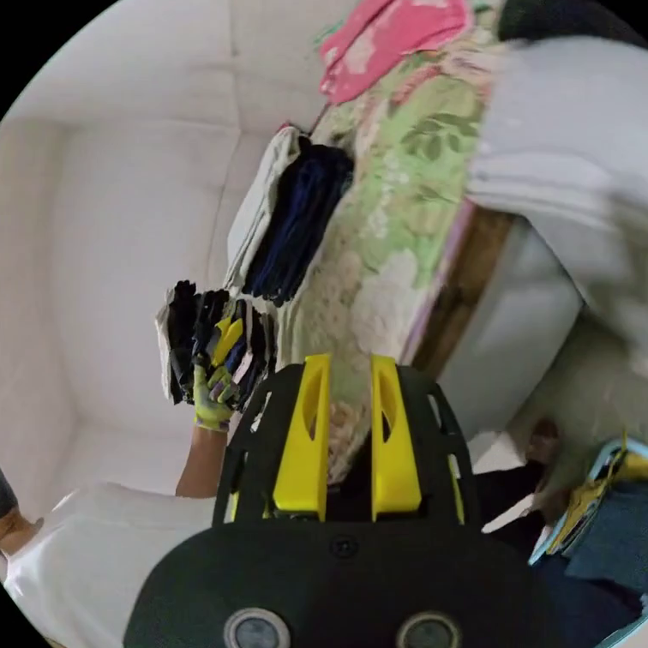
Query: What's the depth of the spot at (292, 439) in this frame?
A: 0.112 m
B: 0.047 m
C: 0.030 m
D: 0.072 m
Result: D: 0.072 m
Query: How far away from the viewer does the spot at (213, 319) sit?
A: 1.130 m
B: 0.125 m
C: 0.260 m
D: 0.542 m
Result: D: 0.542 m
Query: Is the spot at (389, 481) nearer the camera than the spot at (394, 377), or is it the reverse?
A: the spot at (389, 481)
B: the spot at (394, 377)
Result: A: the spot at (389, 481)
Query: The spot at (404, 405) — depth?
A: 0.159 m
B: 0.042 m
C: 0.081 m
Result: C: 0.081 m
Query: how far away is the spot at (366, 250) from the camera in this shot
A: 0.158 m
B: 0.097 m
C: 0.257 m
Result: C: 0.257 m
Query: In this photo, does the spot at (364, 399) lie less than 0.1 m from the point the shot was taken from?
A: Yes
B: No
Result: B: No
